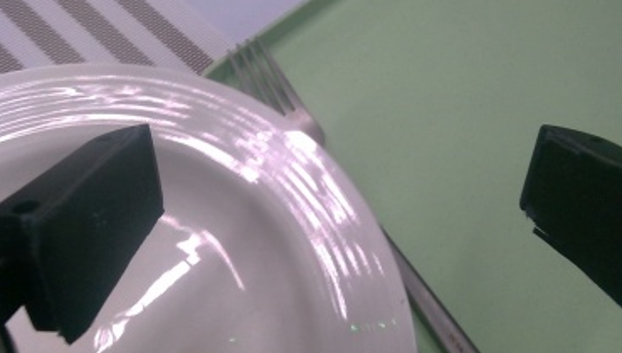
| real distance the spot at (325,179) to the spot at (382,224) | 41 millimeters |
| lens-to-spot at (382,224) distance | 163 millimeters |
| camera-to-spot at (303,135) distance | 144 millimeters |
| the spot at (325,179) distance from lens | 139 millimeters |
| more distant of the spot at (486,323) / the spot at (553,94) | the spot at (553,94) |
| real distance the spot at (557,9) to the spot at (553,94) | 70 millimeters |
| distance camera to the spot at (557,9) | 229 millimeters |
